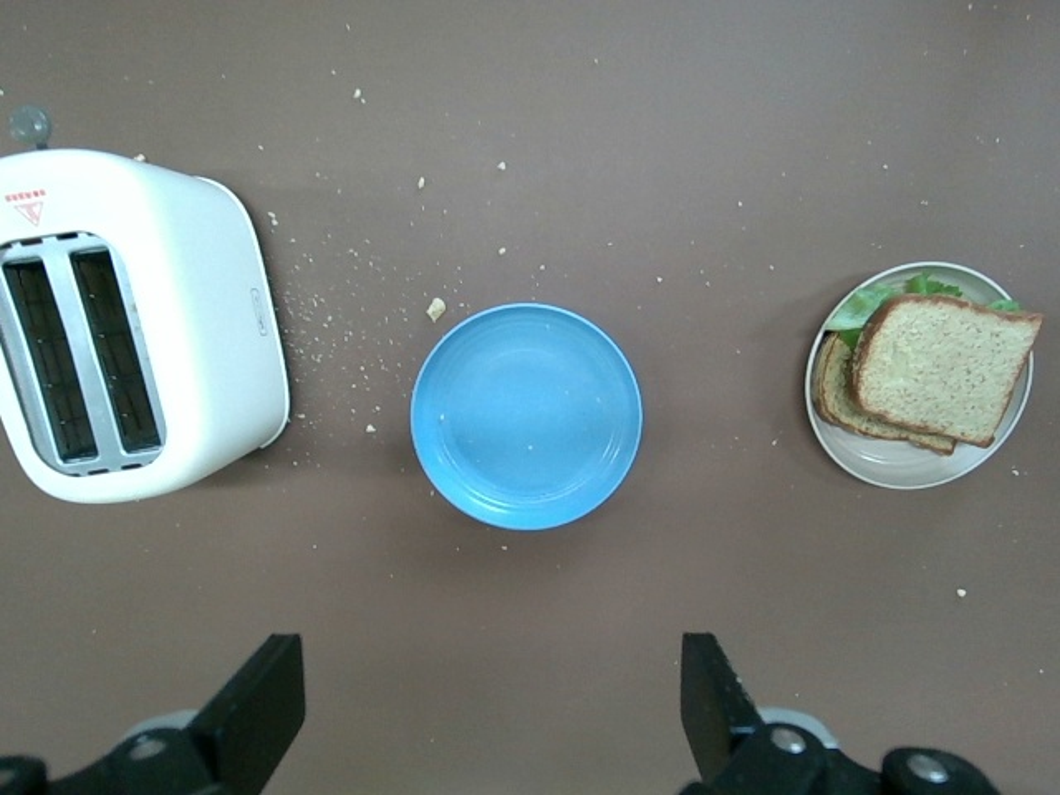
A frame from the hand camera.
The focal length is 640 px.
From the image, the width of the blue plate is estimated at 19.7cm.
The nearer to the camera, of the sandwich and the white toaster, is the white toaster.
